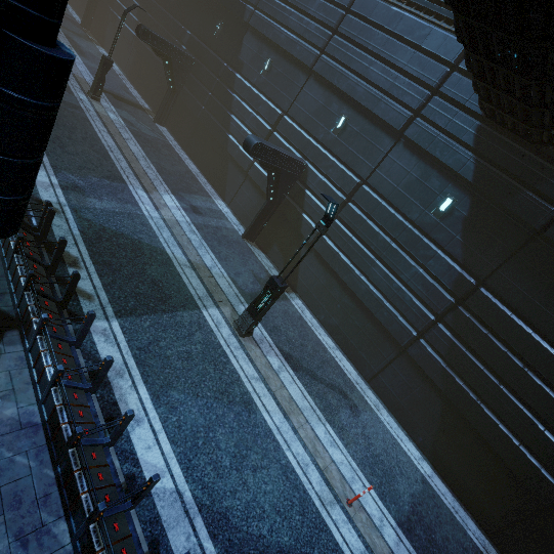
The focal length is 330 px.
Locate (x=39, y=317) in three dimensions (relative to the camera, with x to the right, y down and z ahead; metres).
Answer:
(-4.77, 0.80, 6.88)

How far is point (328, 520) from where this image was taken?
8378mm

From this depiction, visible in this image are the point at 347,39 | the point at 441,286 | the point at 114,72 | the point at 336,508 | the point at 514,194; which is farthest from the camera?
the point at 114,72

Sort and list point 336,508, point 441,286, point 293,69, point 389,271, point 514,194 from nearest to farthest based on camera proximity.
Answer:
point 336,508
point 514,194
point 441,286
point 389,271
point 293,69

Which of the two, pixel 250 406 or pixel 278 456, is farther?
pixel 250 406

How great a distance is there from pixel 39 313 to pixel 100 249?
386 centimetres

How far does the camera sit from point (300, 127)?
630 inches

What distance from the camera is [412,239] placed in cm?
1230

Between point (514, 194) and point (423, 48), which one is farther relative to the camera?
point (423, 48)

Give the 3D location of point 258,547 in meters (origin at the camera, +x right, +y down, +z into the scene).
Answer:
(-0.36, 5.53, 7.09)

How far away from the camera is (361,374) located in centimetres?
1410

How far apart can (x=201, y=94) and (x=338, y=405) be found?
63.5 ft

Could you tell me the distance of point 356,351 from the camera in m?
14.1

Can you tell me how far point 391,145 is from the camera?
12.9 meters

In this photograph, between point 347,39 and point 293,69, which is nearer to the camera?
point 347,39

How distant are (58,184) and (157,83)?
16231 mm

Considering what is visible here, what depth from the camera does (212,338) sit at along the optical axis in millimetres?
10633

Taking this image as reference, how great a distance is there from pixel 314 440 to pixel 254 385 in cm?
239

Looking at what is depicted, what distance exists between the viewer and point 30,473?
19.5ft

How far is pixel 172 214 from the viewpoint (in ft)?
48.7

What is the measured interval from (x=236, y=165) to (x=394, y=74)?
373 inches

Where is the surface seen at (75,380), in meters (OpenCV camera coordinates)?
(-4.09, 2.08, 6.99)

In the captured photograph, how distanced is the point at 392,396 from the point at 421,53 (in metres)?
13.5
